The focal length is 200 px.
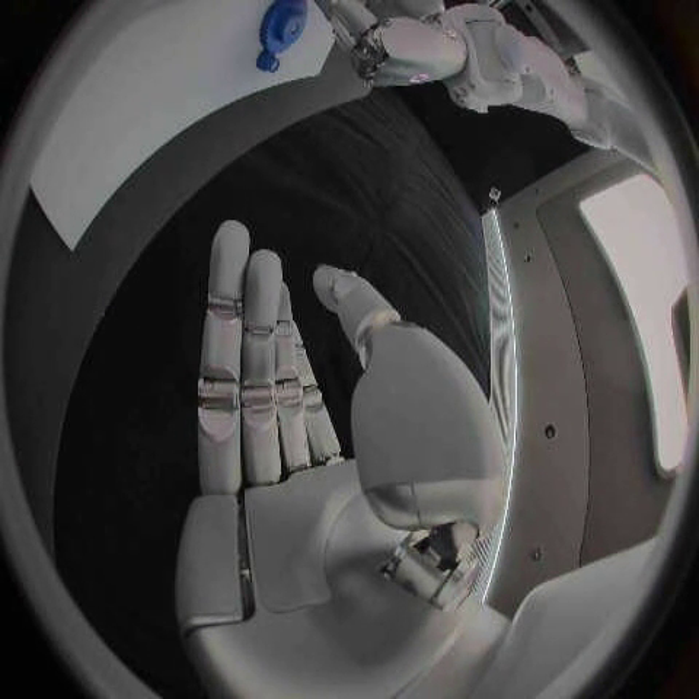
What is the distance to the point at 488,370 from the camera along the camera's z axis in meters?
1.15

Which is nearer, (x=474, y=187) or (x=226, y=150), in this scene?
(x=226, y=150)

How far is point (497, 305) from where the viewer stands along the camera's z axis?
1.39m

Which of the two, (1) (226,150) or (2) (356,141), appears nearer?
(1) (226,150)

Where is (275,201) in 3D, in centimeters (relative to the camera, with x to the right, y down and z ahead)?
(-24.2, -41.9, 59.8)

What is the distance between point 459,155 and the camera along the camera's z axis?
1.62 meters

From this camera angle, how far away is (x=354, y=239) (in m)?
0.74

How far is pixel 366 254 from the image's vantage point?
0.76 m

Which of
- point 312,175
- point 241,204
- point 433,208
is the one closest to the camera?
point 241,204

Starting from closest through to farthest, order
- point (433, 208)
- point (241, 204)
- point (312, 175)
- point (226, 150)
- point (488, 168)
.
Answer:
point (226, 150), point (241, 204), point (312, 175), point (433, 208), point (488, 168)

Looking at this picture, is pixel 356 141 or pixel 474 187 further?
pixel 474 187

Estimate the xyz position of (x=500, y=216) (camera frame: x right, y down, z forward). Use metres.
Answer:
(1.874, -1.276, 1.704)

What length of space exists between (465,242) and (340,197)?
1.20m

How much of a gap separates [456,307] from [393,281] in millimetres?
513

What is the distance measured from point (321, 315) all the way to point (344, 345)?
108 millimetres

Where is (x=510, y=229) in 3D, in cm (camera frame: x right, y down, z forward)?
(182.4, -105.0, 153.6)

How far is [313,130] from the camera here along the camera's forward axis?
29.78 inches

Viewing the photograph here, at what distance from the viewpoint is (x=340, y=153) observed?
812 mm

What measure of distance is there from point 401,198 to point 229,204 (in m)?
0.91

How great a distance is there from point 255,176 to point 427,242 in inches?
36.38

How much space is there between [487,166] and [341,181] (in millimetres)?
2125

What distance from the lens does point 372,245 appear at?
786mm

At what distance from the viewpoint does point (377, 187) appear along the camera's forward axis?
2.940ft
